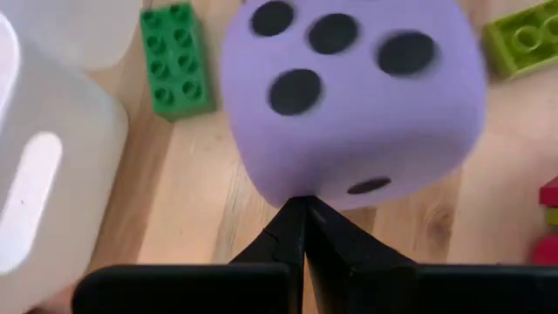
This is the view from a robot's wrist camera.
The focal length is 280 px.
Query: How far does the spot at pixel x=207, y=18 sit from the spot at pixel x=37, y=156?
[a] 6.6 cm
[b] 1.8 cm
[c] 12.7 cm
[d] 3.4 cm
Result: [c]
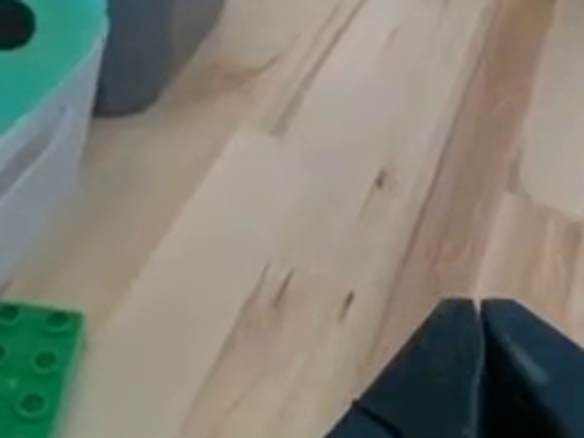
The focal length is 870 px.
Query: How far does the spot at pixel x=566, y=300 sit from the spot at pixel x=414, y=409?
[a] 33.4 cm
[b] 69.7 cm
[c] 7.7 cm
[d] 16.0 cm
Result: [a]
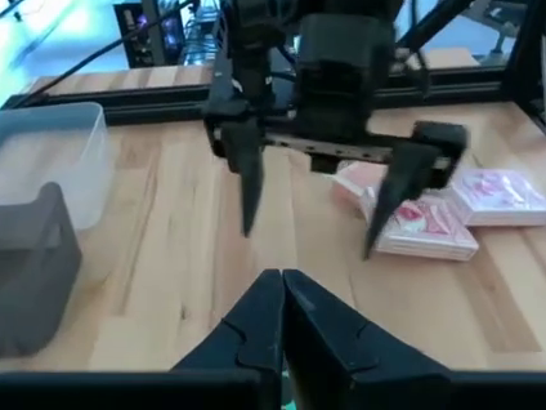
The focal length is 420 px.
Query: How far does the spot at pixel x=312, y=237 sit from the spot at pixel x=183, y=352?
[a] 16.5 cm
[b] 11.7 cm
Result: [a]
